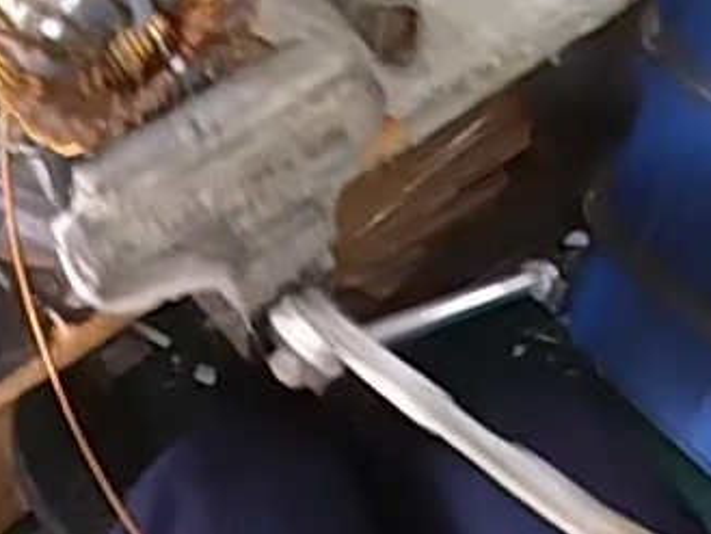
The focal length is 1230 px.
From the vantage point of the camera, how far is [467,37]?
532mm

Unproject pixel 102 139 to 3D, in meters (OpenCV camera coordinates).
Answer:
(-0.072, -0.036, 0.348)

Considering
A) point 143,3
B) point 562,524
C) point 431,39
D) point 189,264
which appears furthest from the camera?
point 431,39

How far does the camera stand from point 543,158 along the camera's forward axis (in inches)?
46.50

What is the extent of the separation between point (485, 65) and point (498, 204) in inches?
27.55

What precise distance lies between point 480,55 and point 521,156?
2.176ft

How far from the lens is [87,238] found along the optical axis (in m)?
0.34

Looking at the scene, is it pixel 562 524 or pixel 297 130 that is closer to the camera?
pixel 562 524

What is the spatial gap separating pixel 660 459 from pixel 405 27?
829 mm

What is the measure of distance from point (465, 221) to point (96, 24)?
3.085ft

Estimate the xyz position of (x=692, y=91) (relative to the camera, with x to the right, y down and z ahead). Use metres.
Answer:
(0.239, -0.125, 0.884)

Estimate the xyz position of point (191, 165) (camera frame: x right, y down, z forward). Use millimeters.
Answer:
(-47, -29, 351)

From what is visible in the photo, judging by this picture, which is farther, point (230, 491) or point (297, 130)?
point (230, 491)

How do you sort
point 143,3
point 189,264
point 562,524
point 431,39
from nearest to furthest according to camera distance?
point 562,524, point 143,3, point 189,264, point 431,39

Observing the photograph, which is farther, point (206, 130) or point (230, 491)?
point (230, 491)

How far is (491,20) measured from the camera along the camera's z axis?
1.768 ft

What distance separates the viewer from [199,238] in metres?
0.35

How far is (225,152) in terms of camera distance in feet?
1.16

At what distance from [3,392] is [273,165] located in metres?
0.17

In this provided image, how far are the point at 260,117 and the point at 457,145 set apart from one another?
746mm

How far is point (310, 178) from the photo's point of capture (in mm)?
361

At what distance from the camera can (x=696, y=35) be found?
2.787 feet

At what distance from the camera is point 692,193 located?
97.8 centimetres
